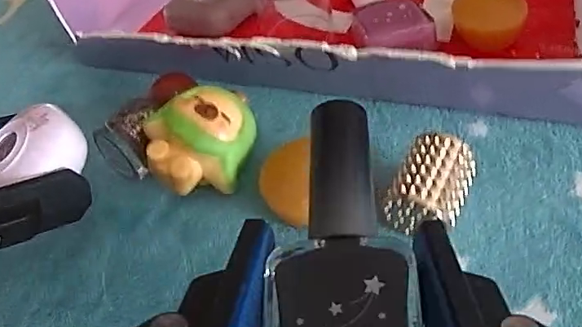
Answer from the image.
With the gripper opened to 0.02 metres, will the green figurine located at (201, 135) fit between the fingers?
Nope.
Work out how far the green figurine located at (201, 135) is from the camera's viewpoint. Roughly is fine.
0.18 metres.
